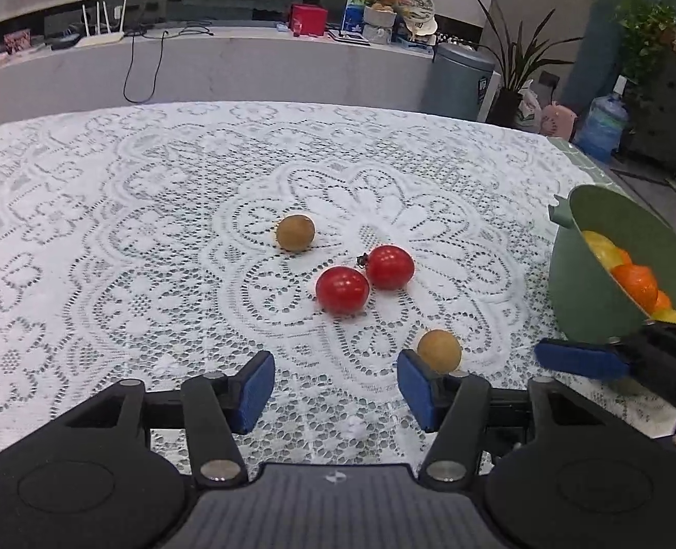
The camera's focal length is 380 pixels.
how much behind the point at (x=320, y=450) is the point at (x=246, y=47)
1.07 meters farther.
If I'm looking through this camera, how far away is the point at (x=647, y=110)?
Approximately 1.82 meters.
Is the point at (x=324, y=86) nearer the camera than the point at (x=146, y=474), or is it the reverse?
The point at (x=146, y=474) is nearer the lens.
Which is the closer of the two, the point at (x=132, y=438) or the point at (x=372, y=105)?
The point at (x=132, y=438).
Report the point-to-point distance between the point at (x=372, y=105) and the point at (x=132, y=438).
Somewhere around 1.69 meters.
